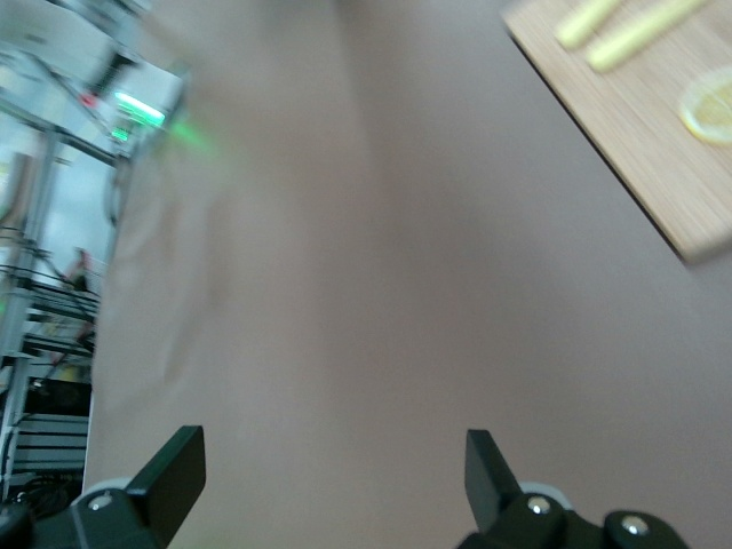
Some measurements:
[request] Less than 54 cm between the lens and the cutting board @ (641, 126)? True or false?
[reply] True
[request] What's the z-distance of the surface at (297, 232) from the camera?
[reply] About 59.6 cm.
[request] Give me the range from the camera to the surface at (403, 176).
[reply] Approximately 51.6 cm.
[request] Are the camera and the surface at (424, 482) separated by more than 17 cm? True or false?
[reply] True
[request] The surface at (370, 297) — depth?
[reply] Estimated at 48.8 cm.
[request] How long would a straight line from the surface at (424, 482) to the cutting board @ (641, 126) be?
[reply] 35.4 cm or so.
